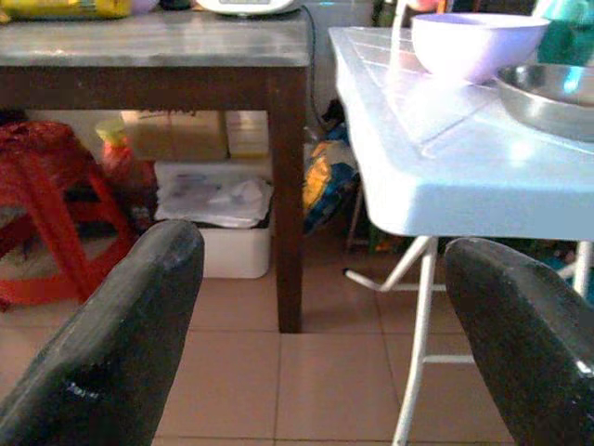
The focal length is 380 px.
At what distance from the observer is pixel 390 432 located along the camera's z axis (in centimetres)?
79.7

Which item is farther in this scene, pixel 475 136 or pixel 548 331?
pixel 475 136

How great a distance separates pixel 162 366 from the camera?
0.245ft

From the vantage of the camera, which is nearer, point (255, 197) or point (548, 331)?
point (548, 331)

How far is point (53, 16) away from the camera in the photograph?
848 millimetres

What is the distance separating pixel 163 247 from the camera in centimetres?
8.1

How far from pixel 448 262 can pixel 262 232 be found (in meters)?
0.95

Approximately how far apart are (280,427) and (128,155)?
0.92 meters

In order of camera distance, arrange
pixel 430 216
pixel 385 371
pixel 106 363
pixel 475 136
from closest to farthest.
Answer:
1. pixel 106 363
2. pixel 430 216
3. pixel 475 136
4. pixel 385 371

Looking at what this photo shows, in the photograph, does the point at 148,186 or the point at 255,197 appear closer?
the point at 255,197

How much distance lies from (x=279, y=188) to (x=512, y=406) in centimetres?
67.8

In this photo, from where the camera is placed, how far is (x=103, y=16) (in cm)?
86.3

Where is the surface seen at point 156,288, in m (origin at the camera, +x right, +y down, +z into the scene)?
(-0.027, 0.013, 0.070)

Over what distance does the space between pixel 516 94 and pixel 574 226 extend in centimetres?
12.6

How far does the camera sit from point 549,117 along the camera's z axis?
11.61 inches

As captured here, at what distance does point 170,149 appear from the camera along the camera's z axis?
1.16 m

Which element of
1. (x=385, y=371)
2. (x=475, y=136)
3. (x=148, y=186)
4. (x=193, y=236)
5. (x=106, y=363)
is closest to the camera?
(x=106, y=363)

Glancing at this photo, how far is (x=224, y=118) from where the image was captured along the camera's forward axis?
111.9 centimetres

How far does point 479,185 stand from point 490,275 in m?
0.17

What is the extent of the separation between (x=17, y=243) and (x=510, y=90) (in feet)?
4.31

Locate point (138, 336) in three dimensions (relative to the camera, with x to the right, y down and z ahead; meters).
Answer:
(-0.027, 0.019, 0.063)

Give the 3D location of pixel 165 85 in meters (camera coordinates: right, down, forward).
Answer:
(-0.219, -0.221, 0.616)

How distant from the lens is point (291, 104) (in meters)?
0.63
